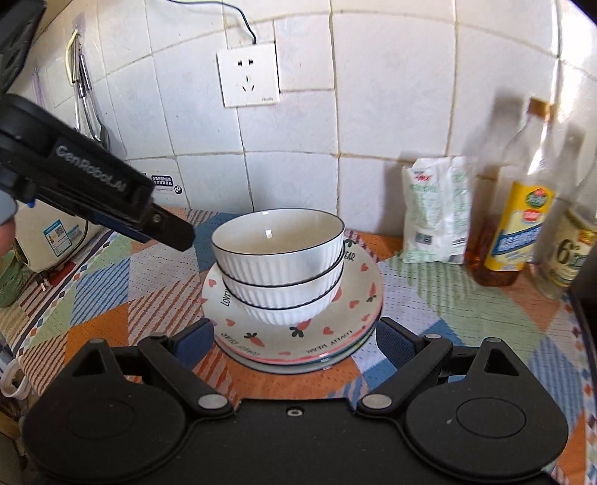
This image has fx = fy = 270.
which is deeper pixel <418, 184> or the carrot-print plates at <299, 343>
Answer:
pixel <418, 184>
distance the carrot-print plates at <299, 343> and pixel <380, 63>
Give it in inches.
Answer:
13.1 inches
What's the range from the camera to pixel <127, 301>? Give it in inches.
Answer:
14.1 inches
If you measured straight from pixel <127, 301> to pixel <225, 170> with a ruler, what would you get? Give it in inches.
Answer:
10.4 inches
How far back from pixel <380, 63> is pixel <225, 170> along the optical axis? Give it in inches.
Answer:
7.2 inches
